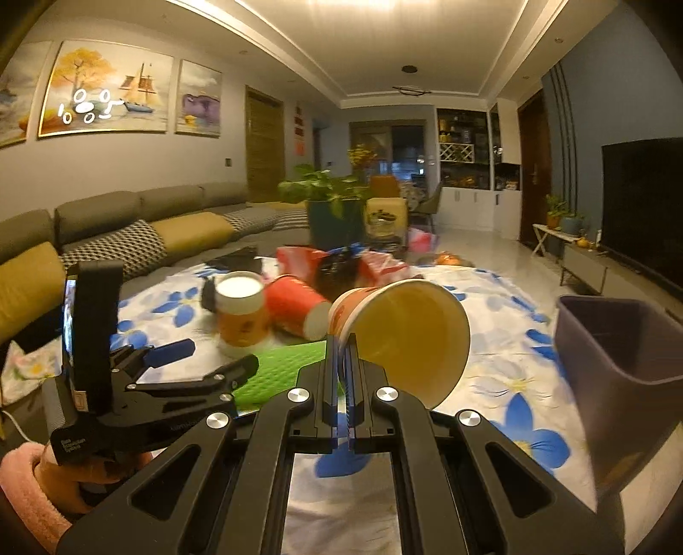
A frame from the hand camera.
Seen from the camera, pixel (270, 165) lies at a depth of 3294 mm.
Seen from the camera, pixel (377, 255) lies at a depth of 329 mm.
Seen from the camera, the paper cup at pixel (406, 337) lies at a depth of 153 mm.
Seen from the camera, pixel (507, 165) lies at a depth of 3623 mm.
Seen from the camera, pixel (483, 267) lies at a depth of 2387 mm.
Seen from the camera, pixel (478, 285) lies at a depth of 391 mm.
